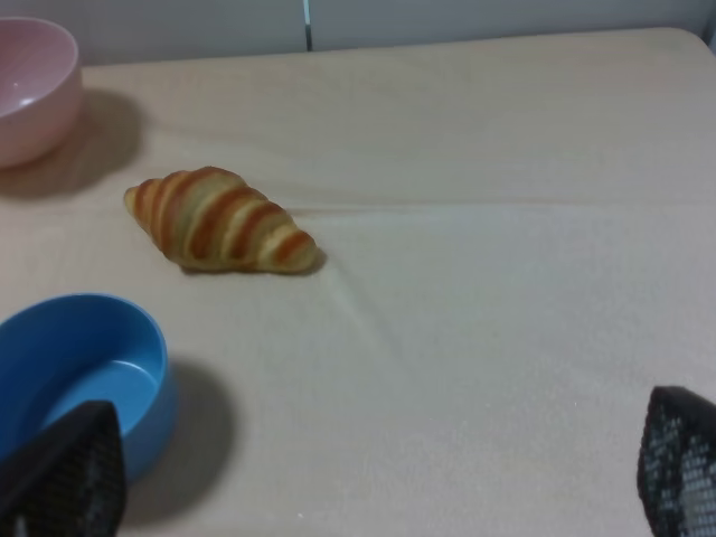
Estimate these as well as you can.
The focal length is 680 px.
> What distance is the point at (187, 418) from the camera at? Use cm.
~41.6 cm
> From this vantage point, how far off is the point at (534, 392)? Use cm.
~42.4 cm
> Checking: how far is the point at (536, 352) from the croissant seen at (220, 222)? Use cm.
~22.8 cm
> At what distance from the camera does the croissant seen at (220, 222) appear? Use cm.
~46.7 cm
